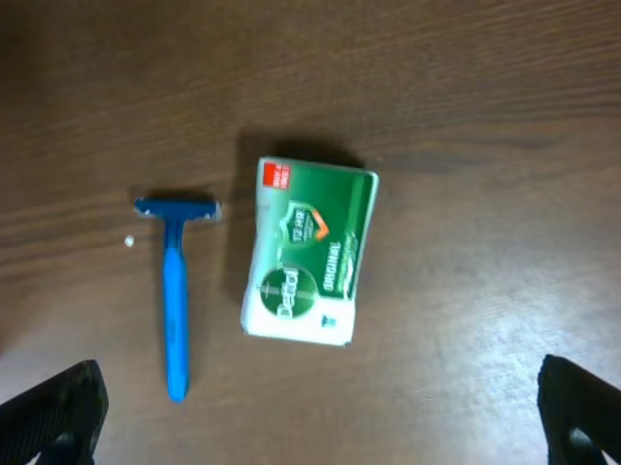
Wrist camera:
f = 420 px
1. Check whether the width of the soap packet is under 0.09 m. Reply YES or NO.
YES
